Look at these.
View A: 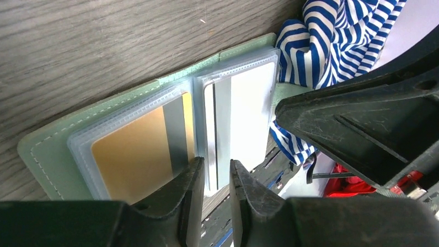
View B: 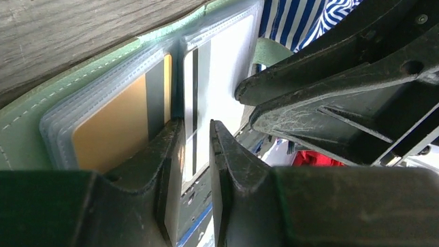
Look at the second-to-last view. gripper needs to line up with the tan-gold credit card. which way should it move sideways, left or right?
left

